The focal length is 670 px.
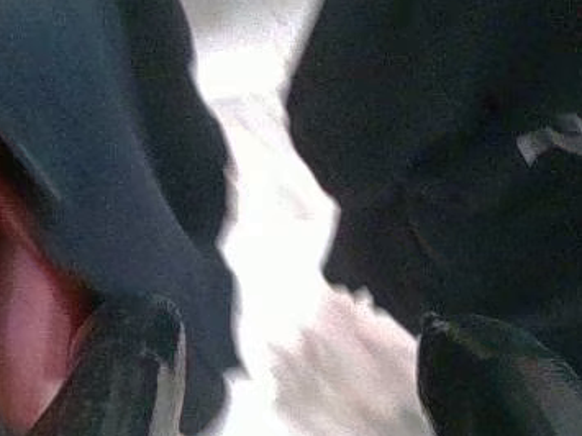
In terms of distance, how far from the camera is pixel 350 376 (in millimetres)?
841

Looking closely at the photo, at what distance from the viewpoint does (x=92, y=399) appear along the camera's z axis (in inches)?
2.60

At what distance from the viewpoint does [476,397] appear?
8.0 centimetres

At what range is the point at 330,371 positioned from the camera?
84.3cm

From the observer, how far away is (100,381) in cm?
6.9

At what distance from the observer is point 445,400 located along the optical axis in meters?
0.090

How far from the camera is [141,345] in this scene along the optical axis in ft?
0.248
